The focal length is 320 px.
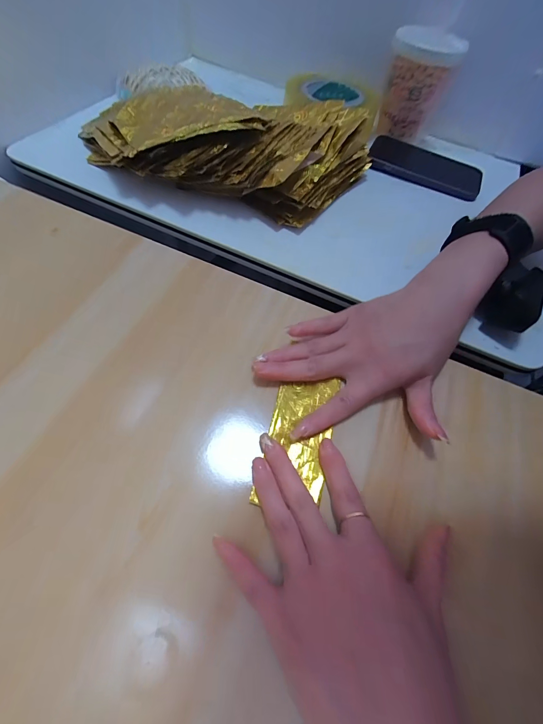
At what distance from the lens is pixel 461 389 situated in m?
0.273

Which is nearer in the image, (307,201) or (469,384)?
(469,384)

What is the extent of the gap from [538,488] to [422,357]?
12.7 centimetres

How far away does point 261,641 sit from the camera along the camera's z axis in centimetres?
17.4

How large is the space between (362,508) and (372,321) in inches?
5.33

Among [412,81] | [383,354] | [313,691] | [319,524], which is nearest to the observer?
[313,691]

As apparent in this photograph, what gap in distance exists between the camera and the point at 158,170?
12.39 inches

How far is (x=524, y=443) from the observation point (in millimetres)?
252

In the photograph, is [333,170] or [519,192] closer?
[519,192]

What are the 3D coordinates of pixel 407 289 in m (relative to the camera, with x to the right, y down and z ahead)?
(0.109, -0.058, 0.255)

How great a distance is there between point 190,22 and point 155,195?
349mm

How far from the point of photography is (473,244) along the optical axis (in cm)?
25.9

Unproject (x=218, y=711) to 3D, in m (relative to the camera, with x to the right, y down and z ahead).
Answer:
(-0.027, 0.174, 0.159)

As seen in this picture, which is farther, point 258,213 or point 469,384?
point 258,213

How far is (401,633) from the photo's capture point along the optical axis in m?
0.151

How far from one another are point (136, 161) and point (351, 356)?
0.277 metres

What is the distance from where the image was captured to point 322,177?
33.4 centimetres

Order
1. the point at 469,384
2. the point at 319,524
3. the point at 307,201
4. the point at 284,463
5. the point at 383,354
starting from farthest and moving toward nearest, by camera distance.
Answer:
the point at 307,201, the point at 469,384, the point at 383,354, the point at 284,463, the point at 319,524

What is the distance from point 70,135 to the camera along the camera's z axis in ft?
1.278

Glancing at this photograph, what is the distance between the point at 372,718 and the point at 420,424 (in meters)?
0.156

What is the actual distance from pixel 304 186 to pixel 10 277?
29.8 cm

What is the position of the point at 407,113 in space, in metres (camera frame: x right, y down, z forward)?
(0.178, -0.324, 0.416)

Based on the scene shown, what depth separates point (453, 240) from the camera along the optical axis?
27.9 cm
